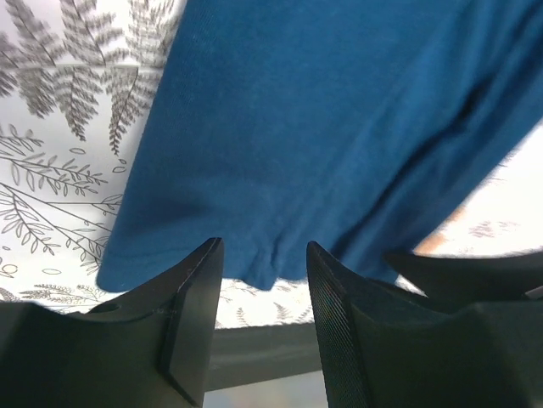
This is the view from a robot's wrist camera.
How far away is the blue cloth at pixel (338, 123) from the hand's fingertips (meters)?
0.070

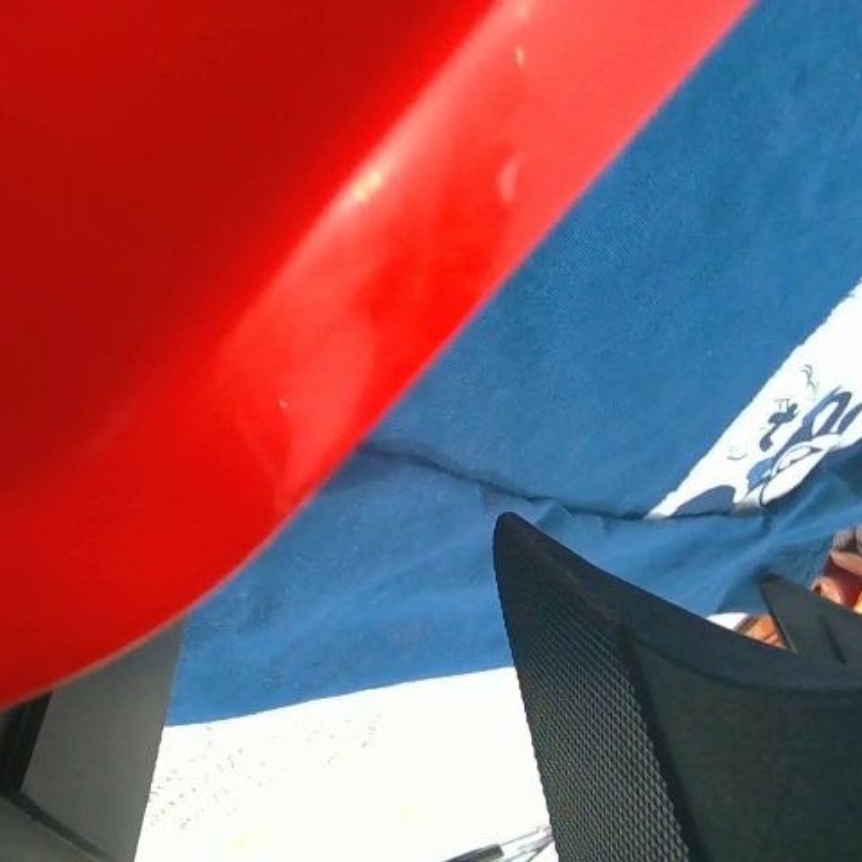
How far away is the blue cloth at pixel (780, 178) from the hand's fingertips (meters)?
0.151

